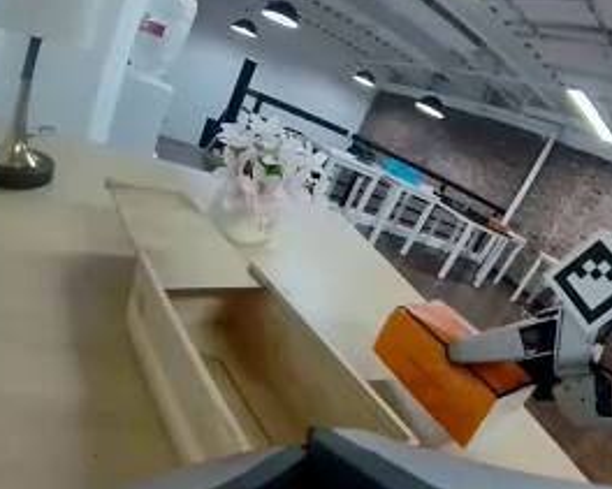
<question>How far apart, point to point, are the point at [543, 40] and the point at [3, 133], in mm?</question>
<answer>About 4323 millimetres.</answer>
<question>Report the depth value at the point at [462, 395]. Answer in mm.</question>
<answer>About 308 millimetres.</answer>
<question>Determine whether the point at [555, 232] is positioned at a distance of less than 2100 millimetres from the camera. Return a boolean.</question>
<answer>False</answer>
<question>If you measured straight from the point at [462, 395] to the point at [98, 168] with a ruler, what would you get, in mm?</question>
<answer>About 678 millimetres.</answer>
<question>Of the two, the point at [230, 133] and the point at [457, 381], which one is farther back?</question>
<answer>The point at [230, 133].</answer>
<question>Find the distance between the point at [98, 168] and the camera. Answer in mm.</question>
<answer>About 594 millimetres.</answer>
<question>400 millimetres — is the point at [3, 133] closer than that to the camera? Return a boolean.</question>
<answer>False</answer>
